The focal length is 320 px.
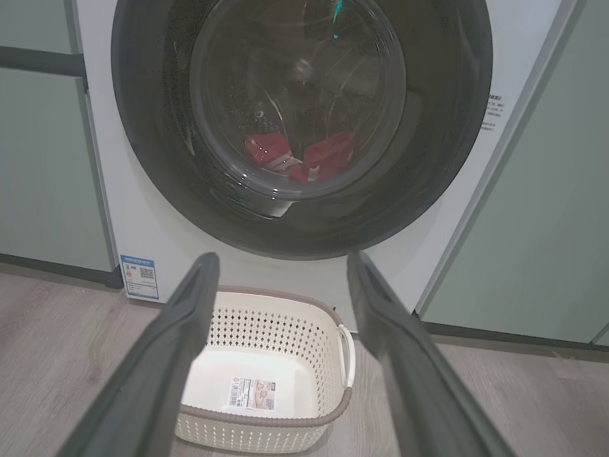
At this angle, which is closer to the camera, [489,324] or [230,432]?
[230,432]

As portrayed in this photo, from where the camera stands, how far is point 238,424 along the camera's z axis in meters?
0.410

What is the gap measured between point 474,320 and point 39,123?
3.055 feet

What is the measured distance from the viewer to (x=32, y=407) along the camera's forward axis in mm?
510

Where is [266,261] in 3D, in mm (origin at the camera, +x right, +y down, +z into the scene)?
(-75, 63, 629)

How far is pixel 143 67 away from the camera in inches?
16.89

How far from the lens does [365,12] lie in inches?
16.82

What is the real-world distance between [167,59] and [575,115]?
596 mm

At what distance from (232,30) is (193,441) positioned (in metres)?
0.635

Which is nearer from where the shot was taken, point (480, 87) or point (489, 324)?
point (480, 87)

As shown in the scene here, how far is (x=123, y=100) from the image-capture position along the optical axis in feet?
1.464

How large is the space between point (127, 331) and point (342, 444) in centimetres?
49.6

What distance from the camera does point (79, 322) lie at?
2.208 ft

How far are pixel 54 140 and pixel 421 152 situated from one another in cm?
60.4

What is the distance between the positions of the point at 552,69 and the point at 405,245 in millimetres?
330

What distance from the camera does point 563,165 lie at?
20.71 inches

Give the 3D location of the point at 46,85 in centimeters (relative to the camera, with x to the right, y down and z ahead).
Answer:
(-40.6, -22.7, 49.1)

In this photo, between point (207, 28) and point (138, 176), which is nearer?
point (207, 28)

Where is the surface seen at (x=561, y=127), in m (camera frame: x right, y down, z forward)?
(0.390, -0.153, 0.495)

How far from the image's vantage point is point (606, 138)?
1.644 feet

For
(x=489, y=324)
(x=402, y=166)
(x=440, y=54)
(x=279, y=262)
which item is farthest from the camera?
(x=489, y=324)

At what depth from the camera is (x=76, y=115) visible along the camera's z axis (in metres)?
0.514

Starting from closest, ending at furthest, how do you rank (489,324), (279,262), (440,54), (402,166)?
(440,54) → (402,166) → (279,262) → (489,324)
